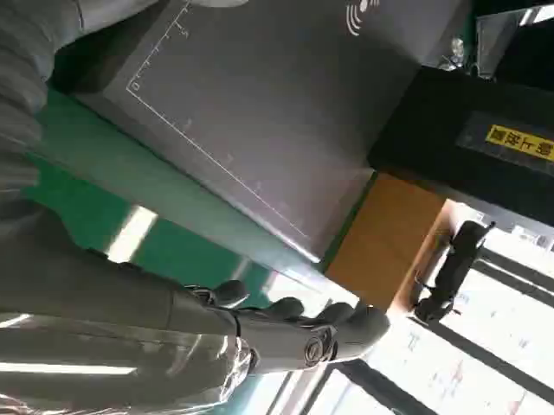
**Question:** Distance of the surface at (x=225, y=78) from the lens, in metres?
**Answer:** 0.269

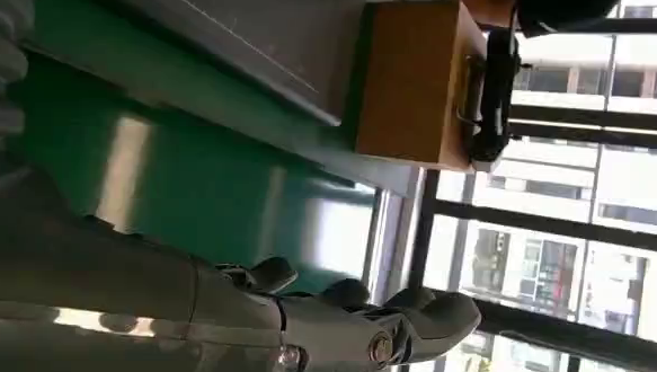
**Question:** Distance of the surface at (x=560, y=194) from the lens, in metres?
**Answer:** 2.843

